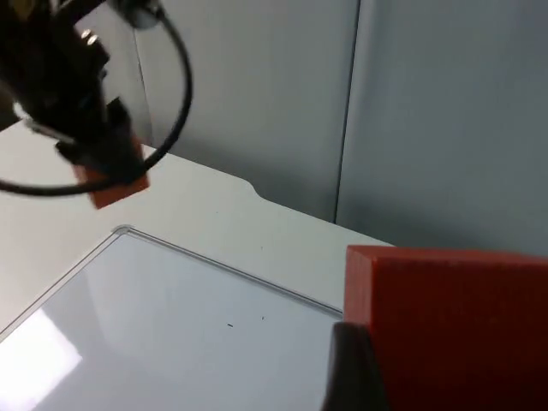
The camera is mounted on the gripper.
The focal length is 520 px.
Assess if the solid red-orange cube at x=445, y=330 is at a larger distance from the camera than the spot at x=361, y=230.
No.
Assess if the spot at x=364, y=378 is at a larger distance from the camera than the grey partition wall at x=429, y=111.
No.
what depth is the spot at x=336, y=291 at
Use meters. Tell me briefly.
The spot at x=336, y=291 sits 0.69 m from the camera.
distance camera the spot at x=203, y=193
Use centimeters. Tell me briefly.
The camera sees the spot at x=203, y=193 at a depth of 85 cm.
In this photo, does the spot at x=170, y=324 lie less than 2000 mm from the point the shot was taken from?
Yes.
